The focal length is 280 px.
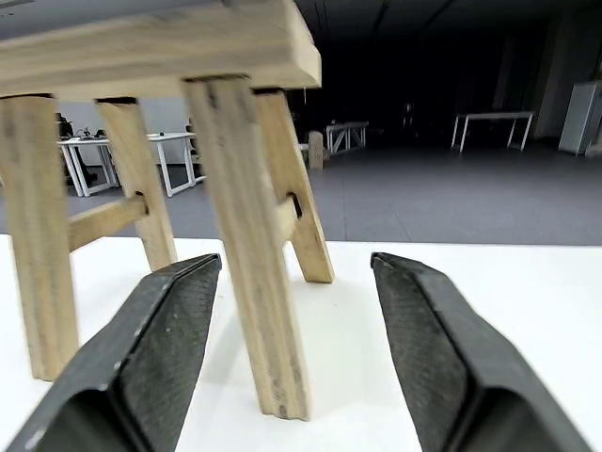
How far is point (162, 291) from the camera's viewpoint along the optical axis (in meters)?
0.068

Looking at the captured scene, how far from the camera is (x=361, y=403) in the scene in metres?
0.204

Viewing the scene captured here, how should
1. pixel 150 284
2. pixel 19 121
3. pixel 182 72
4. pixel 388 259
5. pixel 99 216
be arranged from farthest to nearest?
pixel 99 216, pixel 19 121, pixel 182 72, pixel 388 259, pixel 150 284

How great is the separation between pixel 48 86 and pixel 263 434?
23.6cm

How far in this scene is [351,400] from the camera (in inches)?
8.11

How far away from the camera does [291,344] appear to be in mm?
176

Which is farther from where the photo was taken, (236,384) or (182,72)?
(236,384)

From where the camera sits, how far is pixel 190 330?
77mm

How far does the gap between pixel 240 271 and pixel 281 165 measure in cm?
13.8

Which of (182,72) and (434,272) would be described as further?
(182,72)

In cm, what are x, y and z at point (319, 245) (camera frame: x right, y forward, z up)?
(2.3, 31.6, -0.2)

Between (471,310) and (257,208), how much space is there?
11.5cm

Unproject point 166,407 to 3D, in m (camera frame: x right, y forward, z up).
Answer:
(-0.029, 0.063, -0.036)

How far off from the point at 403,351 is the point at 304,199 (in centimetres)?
22.2

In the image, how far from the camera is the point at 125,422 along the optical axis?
0.054 meters

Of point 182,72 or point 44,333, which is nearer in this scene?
point 182,72

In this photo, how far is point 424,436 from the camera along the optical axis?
0.213 feet

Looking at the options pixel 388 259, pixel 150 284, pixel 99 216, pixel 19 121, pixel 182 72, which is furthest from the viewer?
pixel 99 216

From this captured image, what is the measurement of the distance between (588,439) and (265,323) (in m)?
0.218

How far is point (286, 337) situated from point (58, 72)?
18.5 cm

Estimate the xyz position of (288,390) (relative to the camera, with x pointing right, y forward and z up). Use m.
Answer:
(-0.007, 0.187, -0.096)

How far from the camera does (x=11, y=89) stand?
0.148 metres

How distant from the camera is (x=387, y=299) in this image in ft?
0.294
